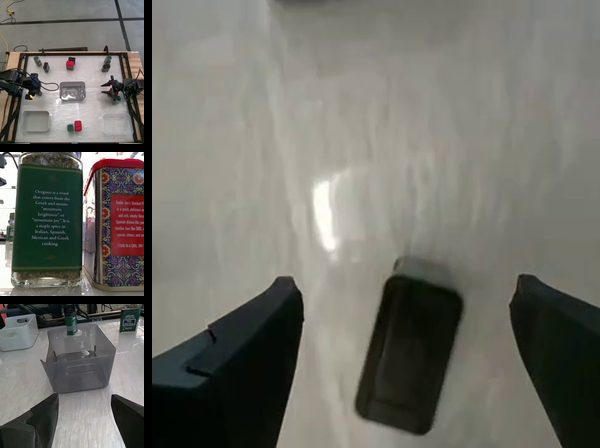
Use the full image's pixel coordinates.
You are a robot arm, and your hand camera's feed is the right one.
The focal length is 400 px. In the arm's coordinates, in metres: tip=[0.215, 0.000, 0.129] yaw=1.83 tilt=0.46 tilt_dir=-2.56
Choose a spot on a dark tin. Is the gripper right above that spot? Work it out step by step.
Dark tin: pixel (409, 348)
Spot straight below the gripper: (419, 282)
Gap right in the image ~ -0.005 m
Gap up in the image ~ -0.033 m
Image right, in the arm's axes = (cos(yaw), sin(yaw)) = (cos(1.83), sin(1.83)) = (-0.256, 0.967)
Image up, in the arm's axes = (-sin(yaw), cos(yaw)) = (-0.967, -0.256)
Move = gap right * image right + gap up * image up = -0.005 * (-0.256, 0.967) + (-0.033) * (-0.967, -0.256) = (0.033, 0.004) m
Target = tip + move = (0.215, 0.000) + (0.033, 0.004) = (0.248, 0.004) m
Length of the move = sqrt(0.033**2 + 0.004**2) = 0.033 m
Lined up (within 0.02 m)? 0.033 >= 0.02, so no
